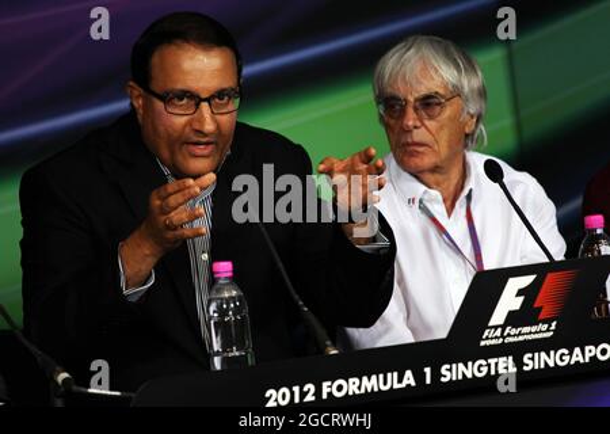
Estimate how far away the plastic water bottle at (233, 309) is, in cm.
614.8
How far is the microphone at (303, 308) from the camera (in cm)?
507.4
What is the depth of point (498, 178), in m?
6.180
